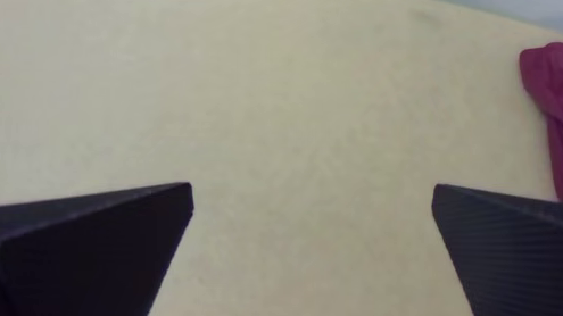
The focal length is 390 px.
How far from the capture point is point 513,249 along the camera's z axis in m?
0.07

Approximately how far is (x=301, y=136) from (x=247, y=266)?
12.1cm

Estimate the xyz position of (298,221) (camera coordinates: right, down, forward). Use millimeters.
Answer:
(13, 49, 302)

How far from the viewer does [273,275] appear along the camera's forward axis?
0.28 metres

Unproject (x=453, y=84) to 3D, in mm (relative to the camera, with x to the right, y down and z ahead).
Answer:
(170, -69, 357)

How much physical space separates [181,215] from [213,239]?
0.20 metres

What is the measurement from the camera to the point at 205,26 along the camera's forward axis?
1.350 feet

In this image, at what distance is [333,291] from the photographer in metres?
0.27

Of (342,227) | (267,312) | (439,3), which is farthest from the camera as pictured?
(439,3)

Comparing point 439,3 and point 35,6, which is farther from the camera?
point 35,6

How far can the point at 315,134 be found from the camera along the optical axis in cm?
33.8

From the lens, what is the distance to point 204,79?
1.229 ft

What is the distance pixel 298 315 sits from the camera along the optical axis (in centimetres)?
26.7

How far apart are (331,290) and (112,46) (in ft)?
1.13

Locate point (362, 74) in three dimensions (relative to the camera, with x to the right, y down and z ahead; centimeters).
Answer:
(7.8, -8.1, 36.8)

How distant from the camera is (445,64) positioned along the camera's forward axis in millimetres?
369

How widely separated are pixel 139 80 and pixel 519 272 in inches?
15.03

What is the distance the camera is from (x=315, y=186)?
0.32 m

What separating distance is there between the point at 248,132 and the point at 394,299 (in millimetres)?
185

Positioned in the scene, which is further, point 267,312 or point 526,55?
point 526,55

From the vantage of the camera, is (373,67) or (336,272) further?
(373,67)

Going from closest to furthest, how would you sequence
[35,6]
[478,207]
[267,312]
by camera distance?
[478,207] < [267,312] < [35,6]

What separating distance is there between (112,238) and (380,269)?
0.24 meters
